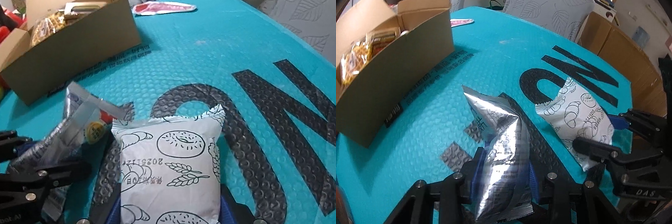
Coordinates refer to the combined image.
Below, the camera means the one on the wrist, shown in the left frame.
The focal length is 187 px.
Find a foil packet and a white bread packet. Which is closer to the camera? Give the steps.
Foil packet: at (79, 134), depth ≈ 13.8 cm
White bread packet: at (173, 176), depth ≈ 9.5 cm
Depths: 9.5 < 13.8
Answer: white bread packet
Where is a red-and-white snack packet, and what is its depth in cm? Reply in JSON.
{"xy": [163, 7], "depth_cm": 33.3}
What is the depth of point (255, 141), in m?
0.141
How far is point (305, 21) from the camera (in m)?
0.352
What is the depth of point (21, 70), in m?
0.197
